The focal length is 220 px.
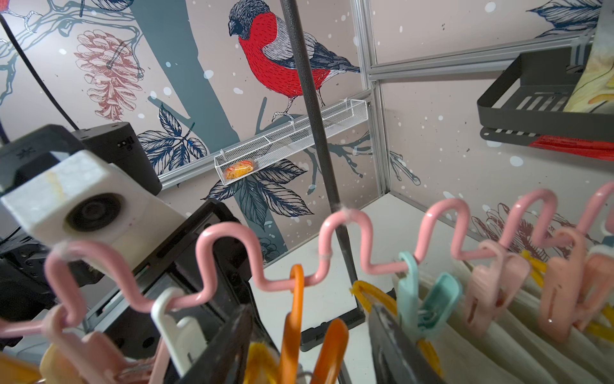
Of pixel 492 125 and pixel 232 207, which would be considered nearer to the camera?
pixel 492 125

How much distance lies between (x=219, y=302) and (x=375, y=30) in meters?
0.75

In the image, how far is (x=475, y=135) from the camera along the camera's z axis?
52.9 centimetres

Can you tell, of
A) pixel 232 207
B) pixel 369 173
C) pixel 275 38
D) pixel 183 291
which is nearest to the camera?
pixel 183 291

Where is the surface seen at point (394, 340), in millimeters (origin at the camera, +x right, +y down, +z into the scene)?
(29, 47, 71)

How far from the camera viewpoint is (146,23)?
1.535ft

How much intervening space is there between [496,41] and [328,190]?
1.432 ft

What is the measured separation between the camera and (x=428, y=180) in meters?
0.71

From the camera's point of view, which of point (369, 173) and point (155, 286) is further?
point (369, 173)

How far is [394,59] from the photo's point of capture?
61.9cm

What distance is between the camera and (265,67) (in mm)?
592

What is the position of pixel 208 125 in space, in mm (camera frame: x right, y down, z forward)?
(-269, -163, 582)

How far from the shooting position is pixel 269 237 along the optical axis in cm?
77.3

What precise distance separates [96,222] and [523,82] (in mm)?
565

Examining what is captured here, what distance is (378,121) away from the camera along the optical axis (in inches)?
30.08

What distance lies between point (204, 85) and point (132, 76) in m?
0.15

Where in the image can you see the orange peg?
[292,319]

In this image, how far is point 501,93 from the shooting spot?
0.35 metres
